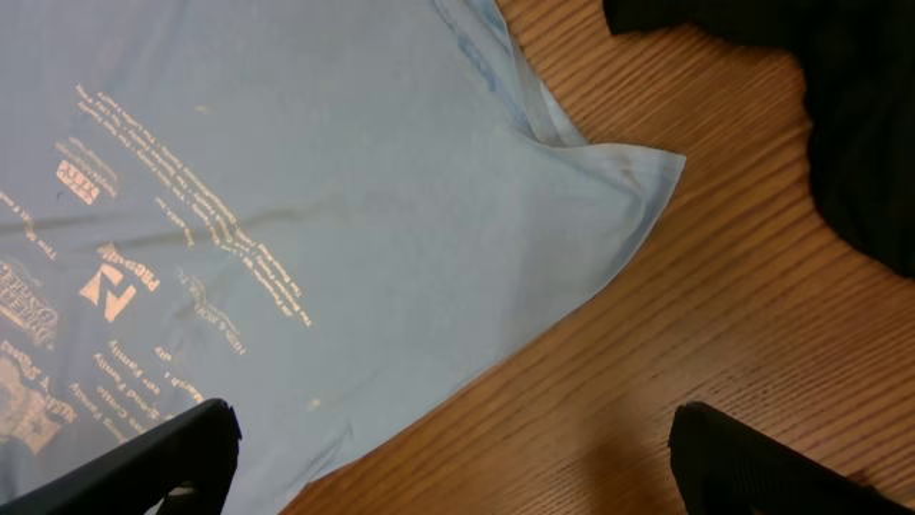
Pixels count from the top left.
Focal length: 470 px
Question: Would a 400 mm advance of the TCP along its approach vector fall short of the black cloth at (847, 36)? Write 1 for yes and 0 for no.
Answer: 0

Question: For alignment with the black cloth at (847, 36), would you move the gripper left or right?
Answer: I'm going with right.

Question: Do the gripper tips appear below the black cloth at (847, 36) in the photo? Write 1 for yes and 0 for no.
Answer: 1.

